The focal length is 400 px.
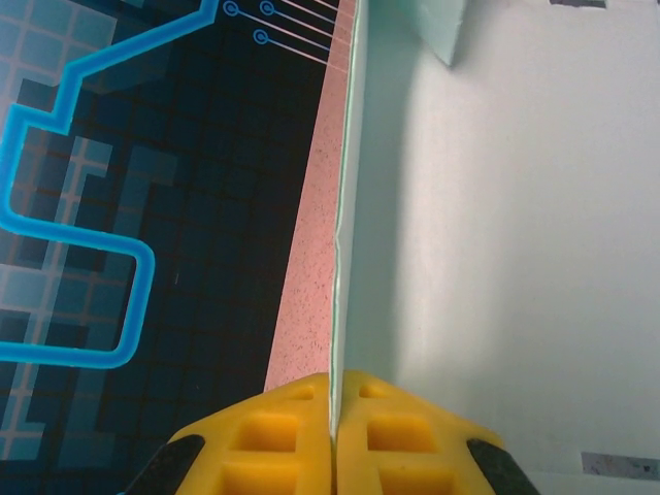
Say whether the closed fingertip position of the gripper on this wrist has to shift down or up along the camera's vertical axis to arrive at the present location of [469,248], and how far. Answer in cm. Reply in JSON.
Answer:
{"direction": "up", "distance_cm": 3.4}

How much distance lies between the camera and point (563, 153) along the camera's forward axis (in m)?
0.13

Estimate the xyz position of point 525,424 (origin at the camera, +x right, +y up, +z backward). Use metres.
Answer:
(0.052, -0.047, -0.106)

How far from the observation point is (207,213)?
0.44 meters

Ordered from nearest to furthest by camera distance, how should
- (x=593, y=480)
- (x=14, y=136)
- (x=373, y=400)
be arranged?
(x=373, y=400) → (x=593, y=480) → (x=14, y=136)

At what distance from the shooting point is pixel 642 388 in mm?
108

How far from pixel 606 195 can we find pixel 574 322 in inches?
1.63

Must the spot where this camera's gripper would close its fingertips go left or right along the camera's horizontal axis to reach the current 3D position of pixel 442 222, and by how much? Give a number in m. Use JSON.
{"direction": "right", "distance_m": 0.032}

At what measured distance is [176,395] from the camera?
42.1cm

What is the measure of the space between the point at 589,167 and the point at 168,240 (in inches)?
15.35

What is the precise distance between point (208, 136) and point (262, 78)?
95 mm

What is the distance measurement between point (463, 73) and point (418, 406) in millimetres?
107

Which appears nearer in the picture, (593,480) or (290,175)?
(593,480)

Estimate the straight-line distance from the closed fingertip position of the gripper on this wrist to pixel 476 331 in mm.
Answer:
46

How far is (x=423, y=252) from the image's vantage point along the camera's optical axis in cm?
11.6

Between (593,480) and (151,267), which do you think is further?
(151,267)

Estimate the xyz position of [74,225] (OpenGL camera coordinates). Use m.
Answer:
(-0.250, 0.021, -0.390)

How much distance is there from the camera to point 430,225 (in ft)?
0.39

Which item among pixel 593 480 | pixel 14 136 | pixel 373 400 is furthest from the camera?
pixel 14 136

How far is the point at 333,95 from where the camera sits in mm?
447

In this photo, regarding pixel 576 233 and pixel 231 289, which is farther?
pixel 231 289

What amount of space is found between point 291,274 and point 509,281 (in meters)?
0.35

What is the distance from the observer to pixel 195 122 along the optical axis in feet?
1.43

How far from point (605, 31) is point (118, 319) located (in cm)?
43.3

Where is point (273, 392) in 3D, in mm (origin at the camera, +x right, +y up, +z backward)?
(-11, -29, -79)

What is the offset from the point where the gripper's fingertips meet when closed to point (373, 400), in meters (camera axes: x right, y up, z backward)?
(0.007, 0.005, 0.018)

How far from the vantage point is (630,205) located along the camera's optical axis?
122 millimetres
